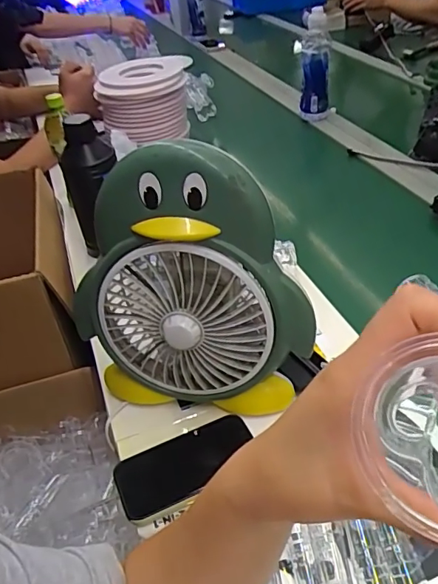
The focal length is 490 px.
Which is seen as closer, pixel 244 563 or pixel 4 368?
pixel 244 563

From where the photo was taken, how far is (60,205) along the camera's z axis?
1.05m

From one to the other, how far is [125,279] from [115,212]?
6.3 cm

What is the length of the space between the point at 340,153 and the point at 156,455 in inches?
34.02

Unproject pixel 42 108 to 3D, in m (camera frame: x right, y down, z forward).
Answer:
(-0.489, -0.503, 1.424)

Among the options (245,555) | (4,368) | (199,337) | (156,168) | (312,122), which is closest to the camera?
(245,555)

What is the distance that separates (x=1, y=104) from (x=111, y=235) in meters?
1.20

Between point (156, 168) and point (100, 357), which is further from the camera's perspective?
point (100, 357)

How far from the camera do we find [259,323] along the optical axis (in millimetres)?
490

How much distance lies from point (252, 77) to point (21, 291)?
3.574 feet

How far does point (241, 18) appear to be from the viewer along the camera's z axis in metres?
2.32

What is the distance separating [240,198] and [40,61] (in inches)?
71.26

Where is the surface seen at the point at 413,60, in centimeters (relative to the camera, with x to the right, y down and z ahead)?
(62.0, -73.4, 163.7)

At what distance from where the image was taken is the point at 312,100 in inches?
49.03

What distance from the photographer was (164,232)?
44.9 centimetres

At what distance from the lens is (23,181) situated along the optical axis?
1.02 m

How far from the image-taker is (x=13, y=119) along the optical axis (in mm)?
1500

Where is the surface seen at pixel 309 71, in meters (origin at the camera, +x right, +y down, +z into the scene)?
(0.215, -0.524, 1.228)

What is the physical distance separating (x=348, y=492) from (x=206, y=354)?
0.34 metres

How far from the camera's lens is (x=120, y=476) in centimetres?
50.0

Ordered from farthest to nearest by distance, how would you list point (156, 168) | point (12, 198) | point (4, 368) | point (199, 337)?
point (12, 198) > point (4, 368) > point (199, 337) > point (156, 168)

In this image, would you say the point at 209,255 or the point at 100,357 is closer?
the point at 209,255

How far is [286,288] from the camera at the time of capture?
48.4cm
